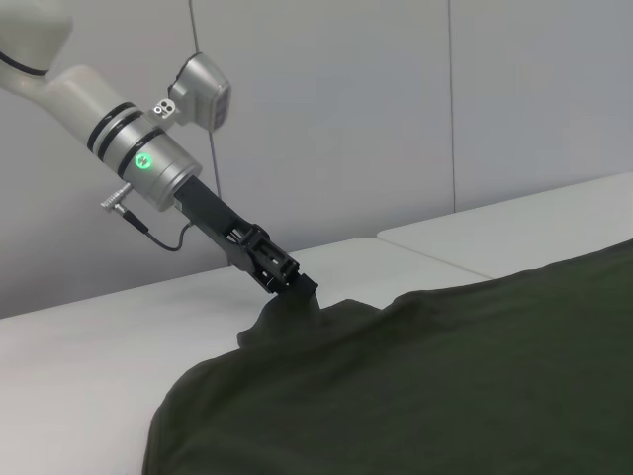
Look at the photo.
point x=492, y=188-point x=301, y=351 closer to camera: point x=301, y=351
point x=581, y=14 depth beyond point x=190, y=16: 0.213 meters
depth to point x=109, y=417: 0.467 meters
